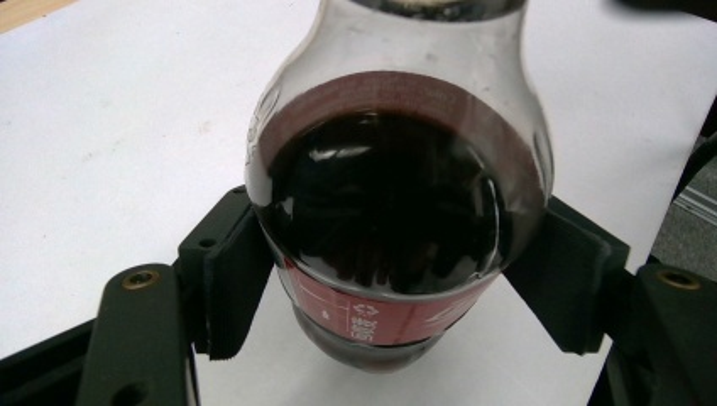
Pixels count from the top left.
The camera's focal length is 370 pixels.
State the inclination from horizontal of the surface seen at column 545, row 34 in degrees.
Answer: 0°
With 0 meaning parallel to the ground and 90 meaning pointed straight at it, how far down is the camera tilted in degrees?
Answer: 59°
